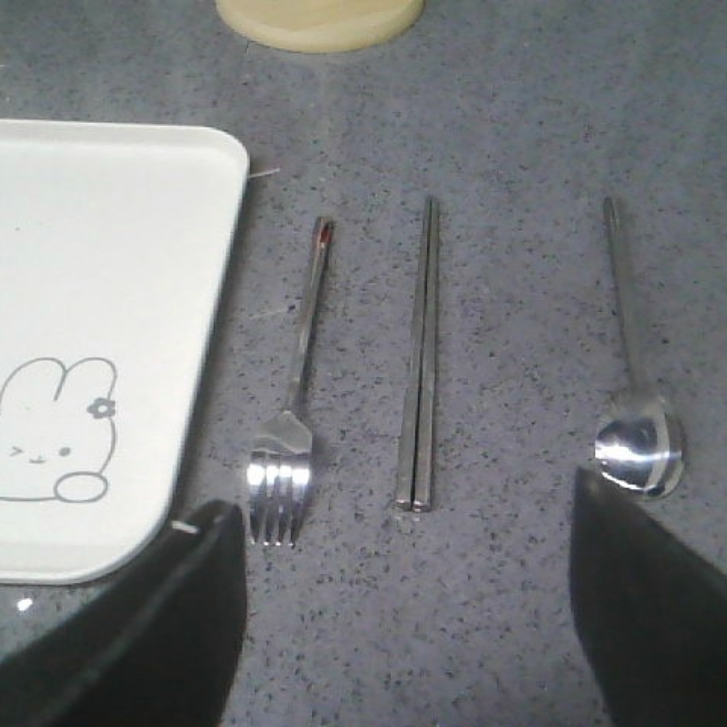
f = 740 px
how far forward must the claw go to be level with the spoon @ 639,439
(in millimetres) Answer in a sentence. The forward distance from the fingertips along the approach axis to the spoon @ 639,439 is 185 mm.
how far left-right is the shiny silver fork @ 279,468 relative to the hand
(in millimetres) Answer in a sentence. The left/right displacement of the shiny silver fork @ 279,468 relative to the tool tip is 53 mm to the left.
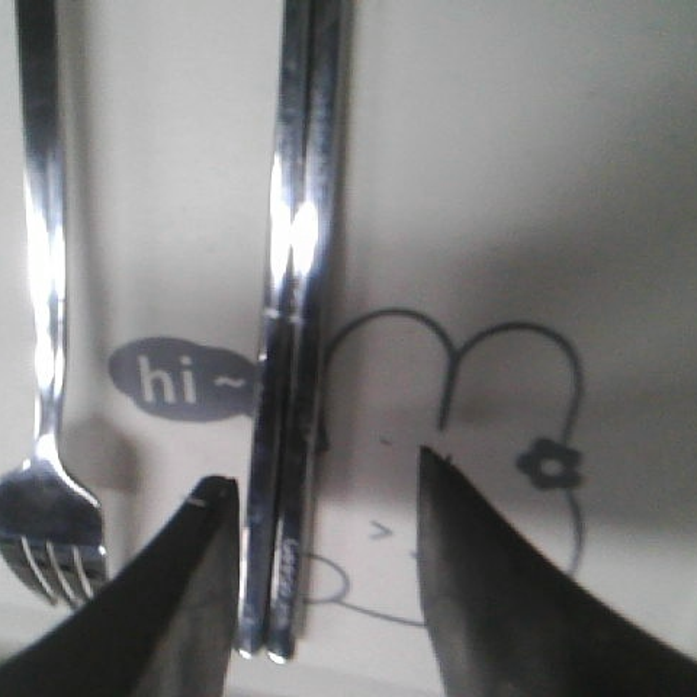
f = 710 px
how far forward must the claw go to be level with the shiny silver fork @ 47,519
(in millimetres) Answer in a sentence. The forward distance from the fingertips along the approach axis to the shiny silver fork @ 47,519 is 21 mm.
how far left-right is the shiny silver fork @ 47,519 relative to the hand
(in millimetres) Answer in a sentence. The left/right displacement of the shiny silver fork @ 47,519 relative to the tool tip is 56 mm to the left.
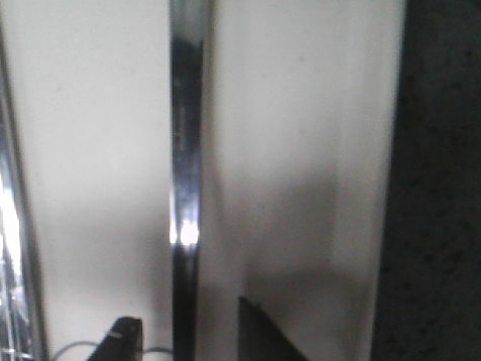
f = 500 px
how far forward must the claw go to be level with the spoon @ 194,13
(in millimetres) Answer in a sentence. The forward distance from the fingertips along the approach axis to the spoon @ 194,13 is 21 mm.
